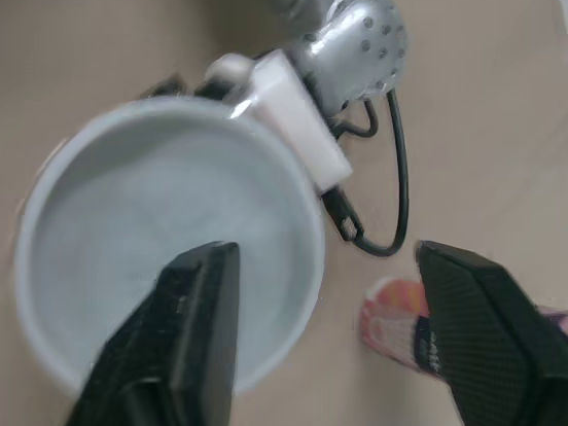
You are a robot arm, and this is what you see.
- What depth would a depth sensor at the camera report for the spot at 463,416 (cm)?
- 7.8 centimeters
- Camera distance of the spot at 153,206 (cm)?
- 9.7 centimeters
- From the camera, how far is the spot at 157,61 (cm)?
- 22.2 centimeters
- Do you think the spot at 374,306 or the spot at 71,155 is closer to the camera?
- the spot at 71,155
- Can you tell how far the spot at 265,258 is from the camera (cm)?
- 10.6 centimeters
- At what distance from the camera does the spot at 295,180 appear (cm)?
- 10.0 centimeters
